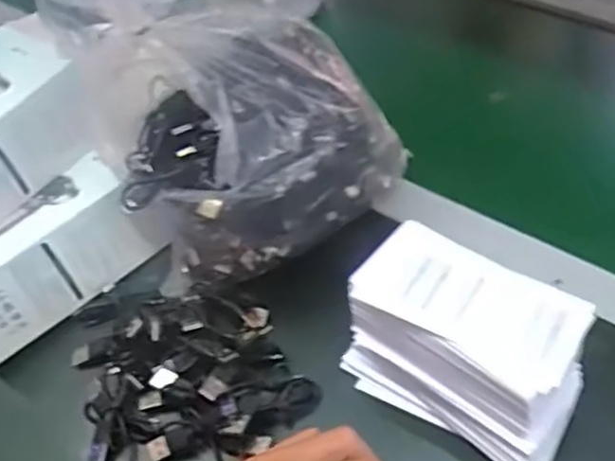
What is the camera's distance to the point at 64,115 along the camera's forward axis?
50.8 centimetres

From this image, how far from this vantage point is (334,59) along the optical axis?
47.7 cm

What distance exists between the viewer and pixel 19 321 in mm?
489

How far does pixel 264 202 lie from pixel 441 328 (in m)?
0.14

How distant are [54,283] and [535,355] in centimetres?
33.0

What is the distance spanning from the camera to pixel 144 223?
0.53m

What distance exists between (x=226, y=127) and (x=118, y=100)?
0.11m

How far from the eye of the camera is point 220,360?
1.427 ft

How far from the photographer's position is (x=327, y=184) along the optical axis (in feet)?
1.47

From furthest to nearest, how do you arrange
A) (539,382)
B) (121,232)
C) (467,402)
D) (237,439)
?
(121,232) > (237,439) > (467,402) > (539,382)

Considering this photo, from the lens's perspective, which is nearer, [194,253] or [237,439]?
[237,439]

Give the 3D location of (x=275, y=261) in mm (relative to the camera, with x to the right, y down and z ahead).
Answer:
(-21, 22, 497)

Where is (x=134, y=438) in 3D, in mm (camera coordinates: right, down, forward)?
(-102, 125, 440)

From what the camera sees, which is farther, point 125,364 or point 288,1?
point 288,1

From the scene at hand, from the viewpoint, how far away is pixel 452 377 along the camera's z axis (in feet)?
1.20

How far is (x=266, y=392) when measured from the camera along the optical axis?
0.43 meters

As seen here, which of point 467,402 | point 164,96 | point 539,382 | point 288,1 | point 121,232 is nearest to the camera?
point 539,382

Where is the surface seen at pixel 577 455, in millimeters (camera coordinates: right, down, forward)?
(164, 138, 405)

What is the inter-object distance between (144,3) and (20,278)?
0.20m

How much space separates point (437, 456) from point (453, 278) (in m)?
0.13

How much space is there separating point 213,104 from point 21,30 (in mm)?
199

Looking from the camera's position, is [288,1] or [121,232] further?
[288,1]

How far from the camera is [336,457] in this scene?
1.158 feet
